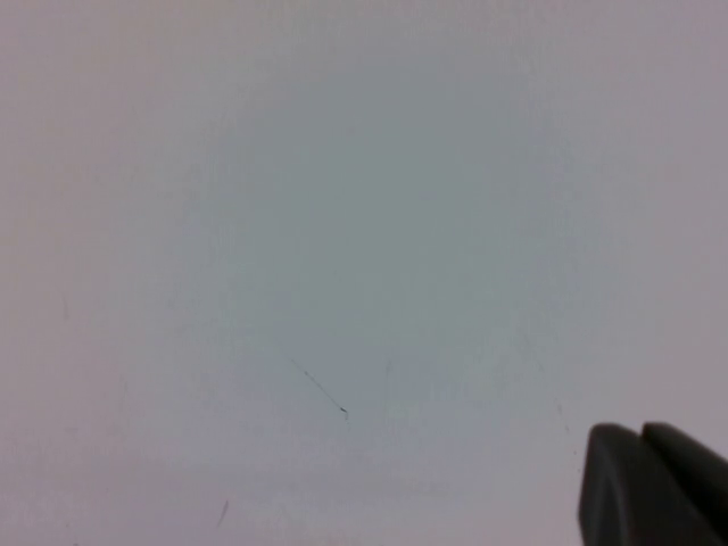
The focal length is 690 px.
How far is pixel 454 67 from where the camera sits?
0.34 m

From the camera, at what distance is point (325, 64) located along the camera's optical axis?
0.34 metres

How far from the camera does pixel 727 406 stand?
337 mm

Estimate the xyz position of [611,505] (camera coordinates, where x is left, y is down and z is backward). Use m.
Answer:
(-0.036, 0.031, -0.097)

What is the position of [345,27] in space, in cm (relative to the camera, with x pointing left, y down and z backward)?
(0.5, -12.6, -34.1)

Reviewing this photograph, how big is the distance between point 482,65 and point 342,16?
0.07 meters

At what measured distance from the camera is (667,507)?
3.32 inches

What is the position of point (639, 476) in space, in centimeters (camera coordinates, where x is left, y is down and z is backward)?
(-3.8, 2.6, -9.2)

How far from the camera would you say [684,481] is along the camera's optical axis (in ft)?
0.30

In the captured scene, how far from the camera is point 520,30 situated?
0.33m

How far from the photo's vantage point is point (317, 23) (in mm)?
341

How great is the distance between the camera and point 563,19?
33.0 centimetres

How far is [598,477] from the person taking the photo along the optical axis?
0.10 meters
